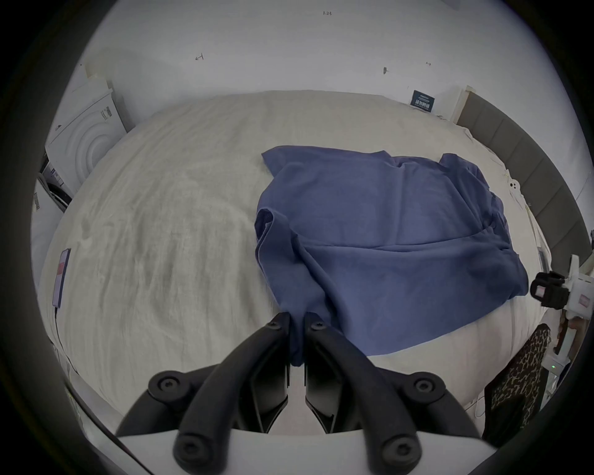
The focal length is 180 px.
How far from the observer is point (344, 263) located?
0.605 feet

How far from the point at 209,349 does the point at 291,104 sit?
2.202ft

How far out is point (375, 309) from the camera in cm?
16.5

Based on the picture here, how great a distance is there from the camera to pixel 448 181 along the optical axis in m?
0.291

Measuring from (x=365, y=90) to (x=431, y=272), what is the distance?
3.335ft

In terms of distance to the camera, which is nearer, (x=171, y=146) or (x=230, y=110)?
(x=171, y=146)

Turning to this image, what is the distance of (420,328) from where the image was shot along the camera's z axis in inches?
6.09

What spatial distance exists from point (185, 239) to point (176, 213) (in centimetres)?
5.7

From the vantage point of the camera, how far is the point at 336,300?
0.156 m

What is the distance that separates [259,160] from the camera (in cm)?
28.9

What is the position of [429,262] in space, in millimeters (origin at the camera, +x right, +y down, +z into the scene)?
(173, 32, 188)

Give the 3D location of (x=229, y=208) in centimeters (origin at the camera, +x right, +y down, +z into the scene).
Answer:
(-9.7, -4.2, 23.5)

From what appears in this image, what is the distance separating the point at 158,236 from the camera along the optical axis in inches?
8.26

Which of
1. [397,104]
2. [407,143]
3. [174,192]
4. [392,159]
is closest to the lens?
[174,192]

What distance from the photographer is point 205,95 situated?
66.8cm

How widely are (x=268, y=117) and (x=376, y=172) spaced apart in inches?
13.16

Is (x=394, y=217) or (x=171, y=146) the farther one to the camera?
(x=171, y=146)

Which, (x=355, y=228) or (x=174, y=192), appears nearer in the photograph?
(x=355, y=228)

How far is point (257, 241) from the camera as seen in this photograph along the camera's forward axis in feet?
0.676

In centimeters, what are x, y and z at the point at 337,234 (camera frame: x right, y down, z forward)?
(4.7, -0.4, 20.8)

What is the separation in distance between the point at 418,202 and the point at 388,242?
0.417 ft

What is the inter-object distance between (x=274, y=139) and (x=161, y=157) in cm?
28.7

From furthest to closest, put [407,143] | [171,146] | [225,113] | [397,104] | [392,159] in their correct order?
[397,104]
[225,113]
[407,143]
[171,146]
[392,159]
